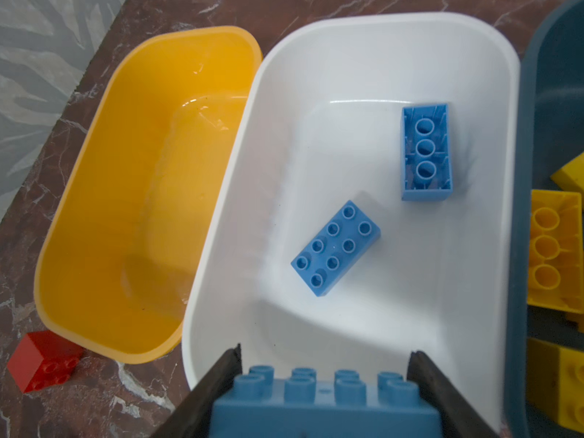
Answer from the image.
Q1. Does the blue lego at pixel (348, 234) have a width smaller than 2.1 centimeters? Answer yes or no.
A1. No

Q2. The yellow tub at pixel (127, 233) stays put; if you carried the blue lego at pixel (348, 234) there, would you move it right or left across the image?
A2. Left

